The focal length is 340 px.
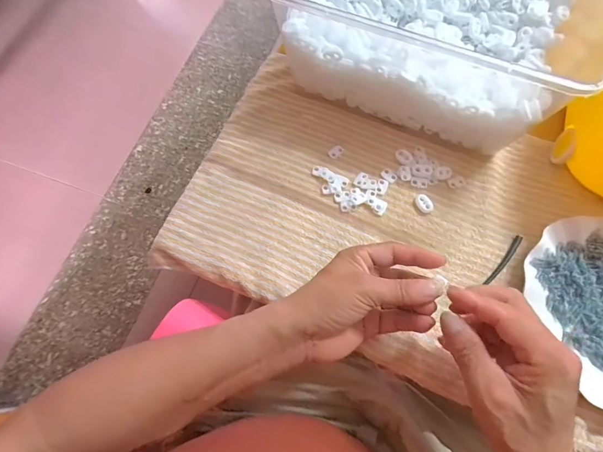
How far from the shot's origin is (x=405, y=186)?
1.288 ft

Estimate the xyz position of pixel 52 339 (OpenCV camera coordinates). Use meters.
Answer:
(-0.592, 0.269, 0.819)

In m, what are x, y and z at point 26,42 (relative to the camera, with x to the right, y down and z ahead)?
(-1.051, -0.700, 1.316)

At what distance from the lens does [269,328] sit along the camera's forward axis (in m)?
0.27

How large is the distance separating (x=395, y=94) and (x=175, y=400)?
0.35 m

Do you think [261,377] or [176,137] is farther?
[176,137]

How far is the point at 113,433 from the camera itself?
26.3 centimetres

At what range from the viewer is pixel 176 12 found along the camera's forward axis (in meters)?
1.41

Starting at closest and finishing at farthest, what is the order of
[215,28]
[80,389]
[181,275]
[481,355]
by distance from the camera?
1. [481,355]
2. [80,389]
3. [181,275]
4. [215,28]

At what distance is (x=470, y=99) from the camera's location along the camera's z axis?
0.34 meters

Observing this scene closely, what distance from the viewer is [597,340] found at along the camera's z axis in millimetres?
325

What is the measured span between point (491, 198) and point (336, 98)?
8.41 inches

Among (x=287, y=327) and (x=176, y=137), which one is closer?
(x=287, y=327)

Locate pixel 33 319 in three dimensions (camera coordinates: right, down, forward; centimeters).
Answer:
(-64.7, 22.6, 83.3)

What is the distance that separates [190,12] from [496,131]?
1.53 metres

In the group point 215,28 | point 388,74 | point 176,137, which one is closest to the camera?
point 388,74

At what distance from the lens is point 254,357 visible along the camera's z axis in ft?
0.90

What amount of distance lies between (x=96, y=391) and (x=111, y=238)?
0.74 m

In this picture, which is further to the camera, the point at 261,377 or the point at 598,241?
the point at 598,241

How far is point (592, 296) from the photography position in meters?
0.34

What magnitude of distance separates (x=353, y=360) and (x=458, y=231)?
7.59 inches

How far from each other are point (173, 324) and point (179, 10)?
147.8cm

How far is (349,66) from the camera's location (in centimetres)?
35.3
